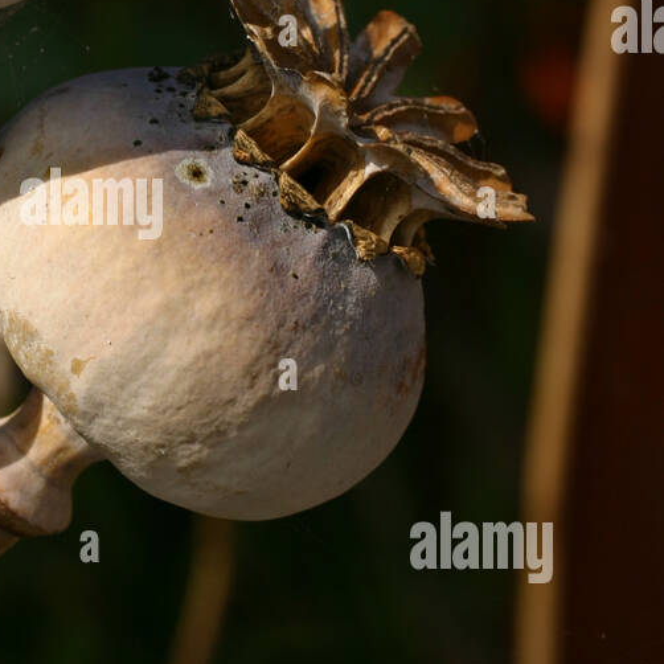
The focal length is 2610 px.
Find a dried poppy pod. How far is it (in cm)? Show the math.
Pixel: (229, 253)
Edges: (13, 501), (389, 16)
Apparent size = √((389 − 13)² + (501 − 16)²) = 614 px
Actual size ≈ 5.8 cm
Distance = focal length × actual size ÷ apparent size = 2610 × 5.8 ÷ 614 = 24.7 cm
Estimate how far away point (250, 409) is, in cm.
24.5
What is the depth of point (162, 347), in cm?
24.3
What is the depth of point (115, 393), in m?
0.245
